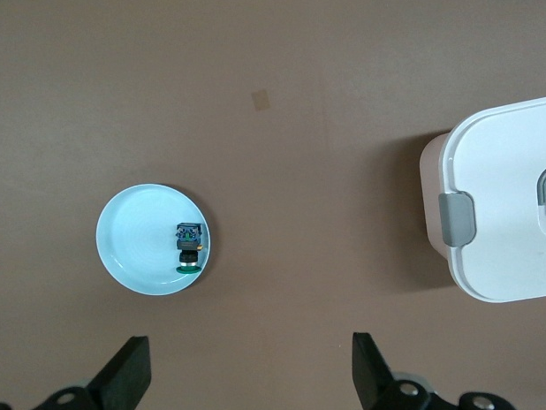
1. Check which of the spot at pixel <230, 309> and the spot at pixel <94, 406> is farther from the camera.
the spot at pixel <230, 309>
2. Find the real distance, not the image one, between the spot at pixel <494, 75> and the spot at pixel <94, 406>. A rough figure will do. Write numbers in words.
sixty-three centimetres
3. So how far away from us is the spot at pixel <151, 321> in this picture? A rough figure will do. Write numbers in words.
fifty-nine centimetres
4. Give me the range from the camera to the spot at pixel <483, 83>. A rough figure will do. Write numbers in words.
fifty-two centimetres
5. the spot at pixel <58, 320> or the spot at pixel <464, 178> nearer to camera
the spot at pixel <464, 178>
